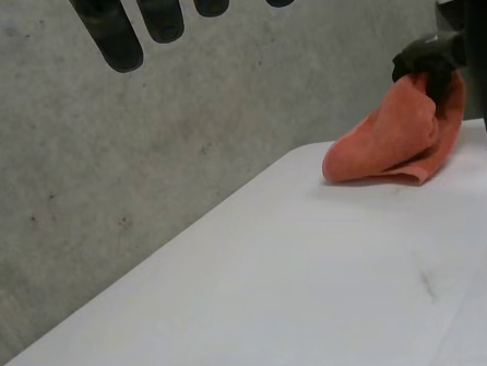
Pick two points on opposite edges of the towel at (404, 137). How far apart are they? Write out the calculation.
Actual size ≈ 20.0 cm
Edges: (365, 177), (462, 80)
Size in the image = √((462 − 365)² + (177 − 80)²) = 137 px
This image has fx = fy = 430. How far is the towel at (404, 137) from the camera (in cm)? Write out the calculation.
Depth = focal length × actual size ÷ size in the image = 430 × 20.0 ÷ 137 = 62.8 cm
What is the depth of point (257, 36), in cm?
95.1
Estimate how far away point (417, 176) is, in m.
0.588
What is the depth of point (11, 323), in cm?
58.8
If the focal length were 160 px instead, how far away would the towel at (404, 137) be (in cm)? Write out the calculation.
Depth = focal length × actual size ÷ size in the image = 160 × 20.0 ÷ 137 = 23.4 cm
